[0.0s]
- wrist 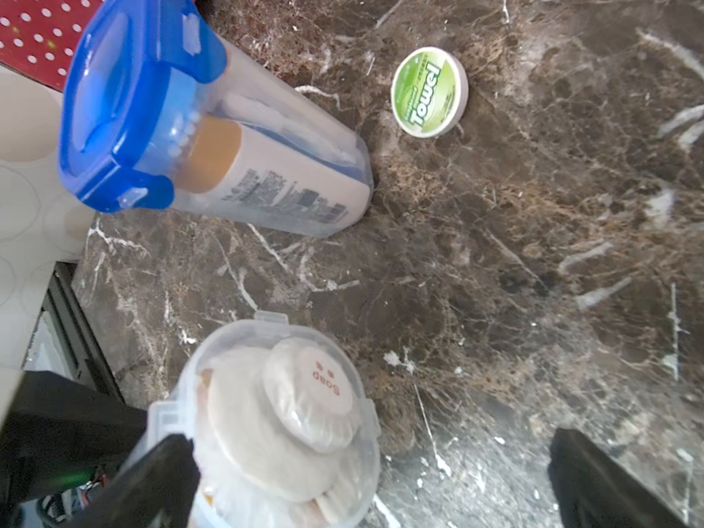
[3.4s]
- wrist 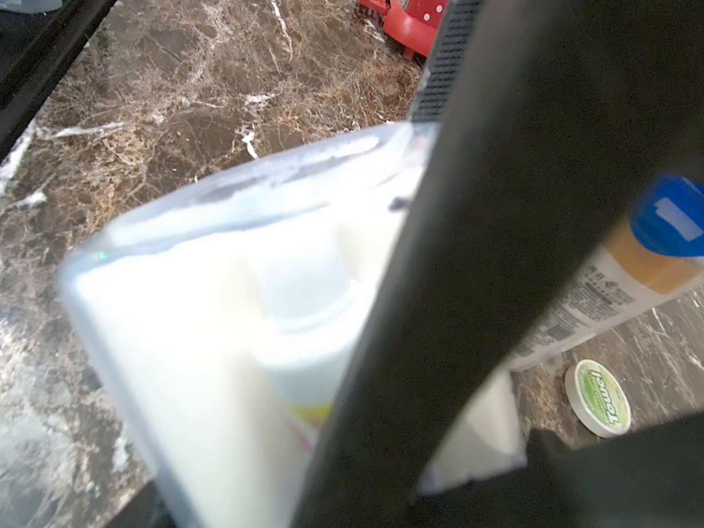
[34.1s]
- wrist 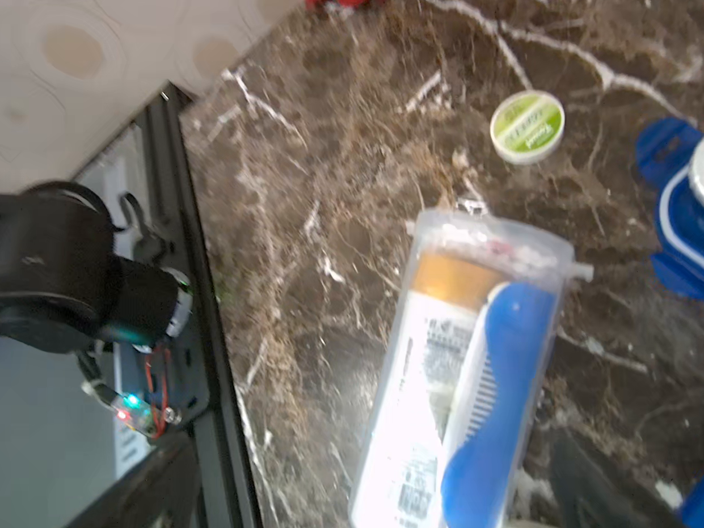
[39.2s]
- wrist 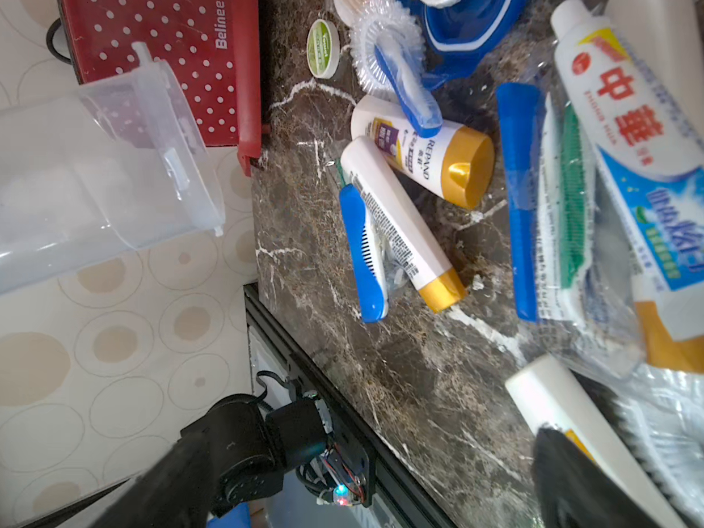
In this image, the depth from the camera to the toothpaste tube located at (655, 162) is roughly ten centimetres.
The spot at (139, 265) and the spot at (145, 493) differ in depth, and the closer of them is the spot at (145, 493).
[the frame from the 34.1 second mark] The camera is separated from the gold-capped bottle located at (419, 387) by seventeen centimetres.
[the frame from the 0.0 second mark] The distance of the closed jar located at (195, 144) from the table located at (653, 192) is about nineteen centimetres.
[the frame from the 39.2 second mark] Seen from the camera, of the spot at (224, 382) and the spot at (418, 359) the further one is the spot at (224, 382).
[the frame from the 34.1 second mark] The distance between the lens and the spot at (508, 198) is twenty-four centimetres.
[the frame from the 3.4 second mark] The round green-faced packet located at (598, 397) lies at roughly twenty-five centimetres from the camera.
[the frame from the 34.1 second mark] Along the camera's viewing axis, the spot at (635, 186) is twenty-one centimetres out.
